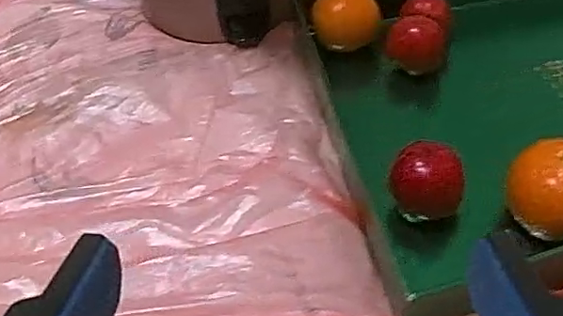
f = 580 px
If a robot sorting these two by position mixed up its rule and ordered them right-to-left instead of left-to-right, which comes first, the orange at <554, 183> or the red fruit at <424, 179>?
the orange
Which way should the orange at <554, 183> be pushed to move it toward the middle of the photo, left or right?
left
